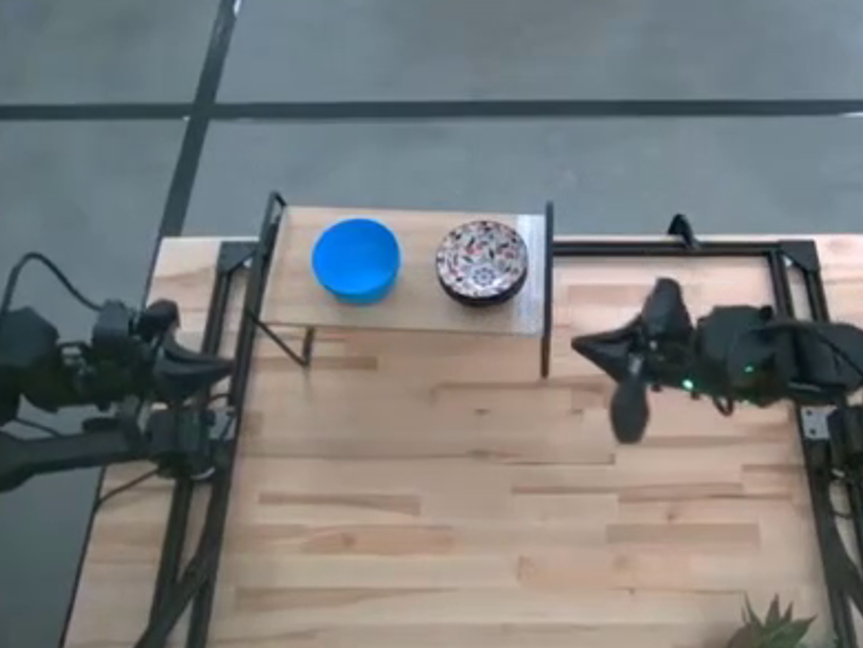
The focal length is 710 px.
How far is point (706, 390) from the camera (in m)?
0.70
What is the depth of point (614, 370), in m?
0.76
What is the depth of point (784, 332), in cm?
61.2
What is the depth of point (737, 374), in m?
0.64
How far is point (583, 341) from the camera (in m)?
0.77
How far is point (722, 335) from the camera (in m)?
0.62
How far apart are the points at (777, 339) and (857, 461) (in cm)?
39.5
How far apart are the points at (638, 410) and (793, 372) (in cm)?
14.6
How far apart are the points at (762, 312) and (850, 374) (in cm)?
11.6
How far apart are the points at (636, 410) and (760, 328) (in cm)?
13.7
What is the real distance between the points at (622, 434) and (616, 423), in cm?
1.8
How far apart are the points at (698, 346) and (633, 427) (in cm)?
10.6
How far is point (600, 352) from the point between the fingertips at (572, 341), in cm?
4.4
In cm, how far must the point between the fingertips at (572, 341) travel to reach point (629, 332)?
6.8
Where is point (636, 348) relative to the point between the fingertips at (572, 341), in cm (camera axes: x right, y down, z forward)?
6.8, 0.7, -1.7
